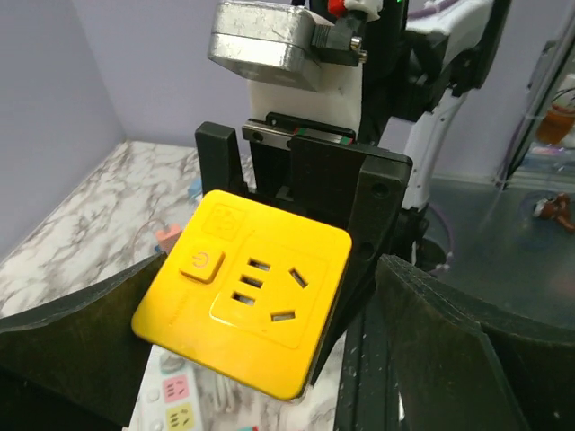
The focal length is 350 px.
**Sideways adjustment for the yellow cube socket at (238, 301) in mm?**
10 millimeters left

